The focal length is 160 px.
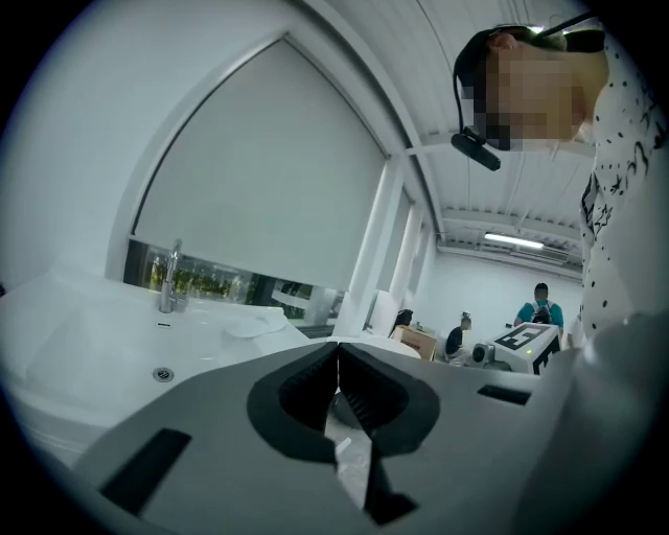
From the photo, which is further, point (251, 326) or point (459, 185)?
point (459, 185)

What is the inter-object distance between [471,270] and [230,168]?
4714 millimetres

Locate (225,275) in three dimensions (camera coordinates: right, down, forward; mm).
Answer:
(-718, 74, 907)

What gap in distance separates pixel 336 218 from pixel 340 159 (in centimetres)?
46.4

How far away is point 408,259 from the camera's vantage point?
2.17m

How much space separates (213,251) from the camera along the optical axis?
2.067ft

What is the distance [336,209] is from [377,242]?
513 mm

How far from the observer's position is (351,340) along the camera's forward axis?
131.0cm

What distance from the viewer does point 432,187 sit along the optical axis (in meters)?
1.95

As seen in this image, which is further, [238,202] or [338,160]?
[338,160]

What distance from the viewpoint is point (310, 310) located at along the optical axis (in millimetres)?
1667

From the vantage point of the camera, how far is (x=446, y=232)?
10.859 ft

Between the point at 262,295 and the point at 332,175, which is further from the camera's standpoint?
the point at 332,175

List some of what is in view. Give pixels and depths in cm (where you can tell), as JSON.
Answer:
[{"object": "tap", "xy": [168, 279]}, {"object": "drawn blind", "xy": [261, 177], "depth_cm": 71.5}, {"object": "sink", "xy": [94, 335]}]

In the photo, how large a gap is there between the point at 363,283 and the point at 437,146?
5.473ft

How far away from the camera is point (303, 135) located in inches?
31.89

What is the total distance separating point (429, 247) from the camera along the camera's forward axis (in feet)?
9.47

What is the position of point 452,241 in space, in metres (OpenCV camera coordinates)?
(3.100, -0.592, 3.621)
